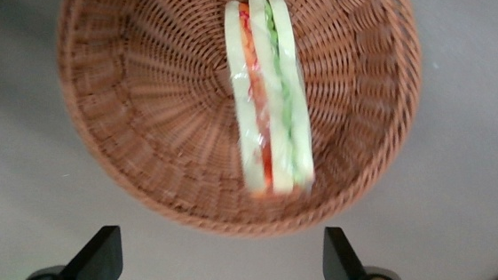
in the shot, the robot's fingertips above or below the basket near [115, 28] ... below
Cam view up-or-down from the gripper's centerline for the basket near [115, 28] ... up
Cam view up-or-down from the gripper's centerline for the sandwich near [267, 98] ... up
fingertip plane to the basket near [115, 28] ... 16.1 centimeters
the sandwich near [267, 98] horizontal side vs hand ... right
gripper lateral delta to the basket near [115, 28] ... 10.7 centimeters to the left
